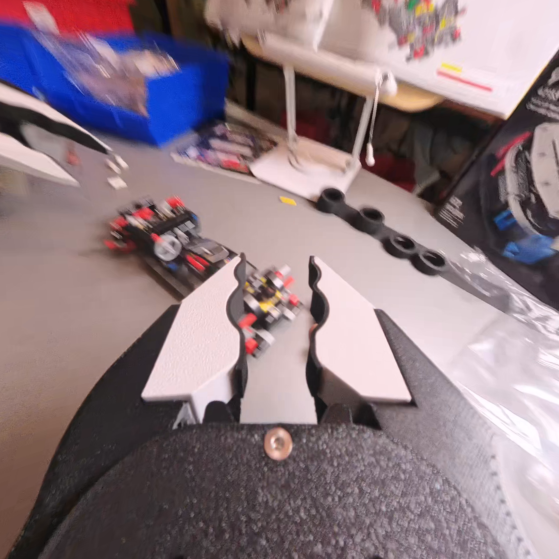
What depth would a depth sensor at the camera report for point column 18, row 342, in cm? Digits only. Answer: 19.7
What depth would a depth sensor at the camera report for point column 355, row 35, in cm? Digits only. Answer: 28.7
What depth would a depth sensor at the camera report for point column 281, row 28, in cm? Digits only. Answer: 31.7
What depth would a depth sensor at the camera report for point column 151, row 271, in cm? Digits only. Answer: 26.1
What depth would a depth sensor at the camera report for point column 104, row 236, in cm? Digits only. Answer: 28.2
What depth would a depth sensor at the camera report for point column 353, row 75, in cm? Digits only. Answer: 29.7
